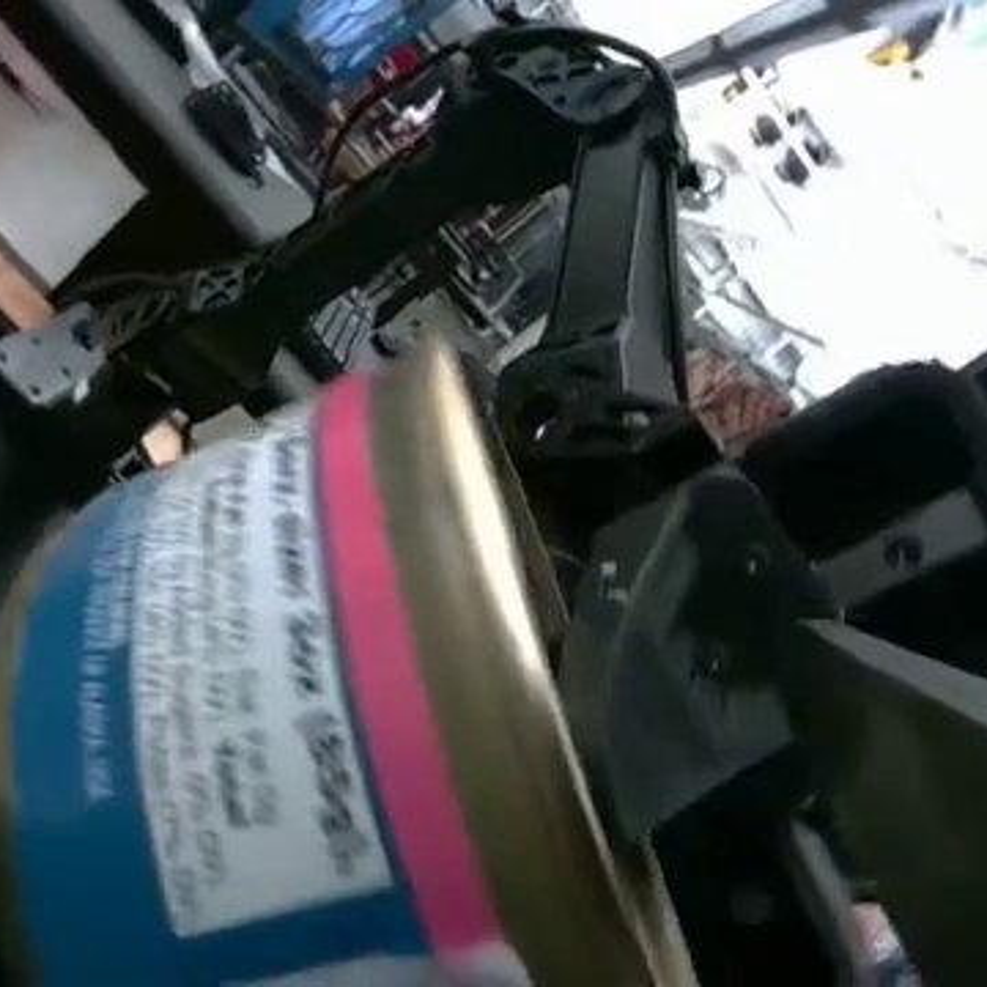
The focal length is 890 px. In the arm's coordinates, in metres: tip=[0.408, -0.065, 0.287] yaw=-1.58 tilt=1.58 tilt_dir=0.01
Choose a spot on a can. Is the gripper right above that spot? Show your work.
Can: at (259, 741)
Spot straight below the gripper: left of the image
Error right in the image ≈ -0.026 m (measured in the arm's xy plane; from this camera angle, the point appears right of the landing spot)
Error up in the image ≈ -0.040 m
Image right, in the arm's axes = (cos(yaw), sin(yaw)) = (cos(-1.58), sin(-1.58)) = (-0.009, -1.000)
Image up, in the arm's axes = (-sin(yaw), cos(yaw)) = (1.000, -0.009)
Move = error right × image right + error up × image up = -0.026 × (-0.009, -1.000) + (-0.040) × (1.000, -0.009) = (-0.040, 0.026) m
Target = tip + move = (0.408, -0.065) + (-0.040, 0.026) = (0.368, -0.039) m
Distance to move = √((-0.040)² + 0.026²) = 0.048 m
Lined up (within 0.02 m)? 0.048 ≥ 0.02, so no
